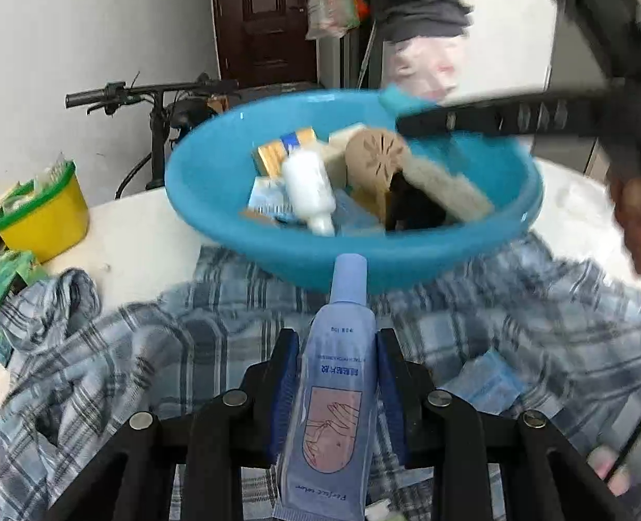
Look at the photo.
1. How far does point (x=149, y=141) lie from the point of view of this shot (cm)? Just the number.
136.3
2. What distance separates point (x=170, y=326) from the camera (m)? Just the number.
0.186
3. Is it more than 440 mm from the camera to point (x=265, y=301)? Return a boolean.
False
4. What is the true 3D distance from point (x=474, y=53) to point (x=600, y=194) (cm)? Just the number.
126.3
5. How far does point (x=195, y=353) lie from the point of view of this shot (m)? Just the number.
0.207
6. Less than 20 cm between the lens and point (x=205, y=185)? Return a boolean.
False
